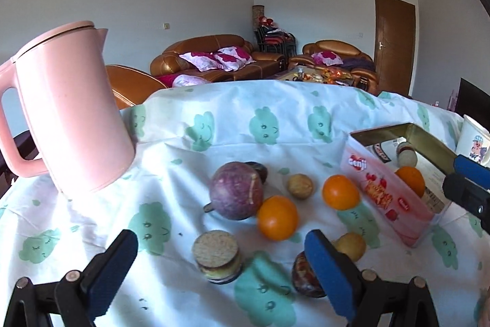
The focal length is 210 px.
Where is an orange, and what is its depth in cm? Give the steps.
Pixel: (278, 214)
Opposite edges: (266, 237), (290, 199)
Apparent size = √((290 − 266)² + (237 − 199)²) = 45 px
True size ≈ 3.7 cm
Distance from the camera = focal length × true size ÷ apparent size = 210 × 3.7 ÷ 45 = 17.3 cm
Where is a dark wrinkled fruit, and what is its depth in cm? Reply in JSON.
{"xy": [306, 283], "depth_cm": 12.1}
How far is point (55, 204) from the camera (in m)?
0.224
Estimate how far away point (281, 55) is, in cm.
314.4
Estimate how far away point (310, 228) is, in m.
0.174
